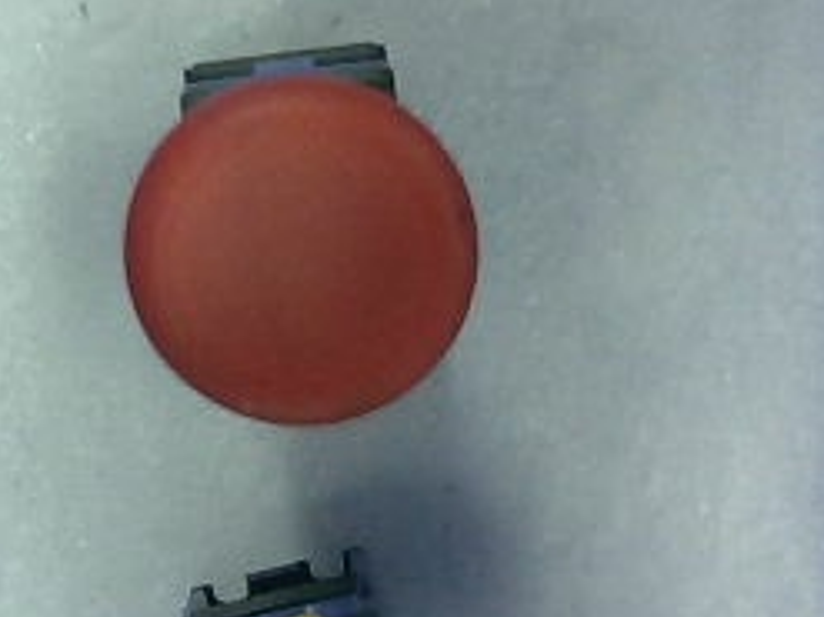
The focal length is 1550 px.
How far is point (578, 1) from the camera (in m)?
0.238
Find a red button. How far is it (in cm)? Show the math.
Pixel: (305, 235)
Edge pixels: (128, 248), (475, 248)
Size in the image = 475 - 128 = 347 px
Actual size ~ 3.7 cm
Distance from the camera = focal length * actual size / size in the image = 1550 * 3.7 / 347 = 16.5 cm
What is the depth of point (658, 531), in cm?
25.0
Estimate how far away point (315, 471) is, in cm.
24.9
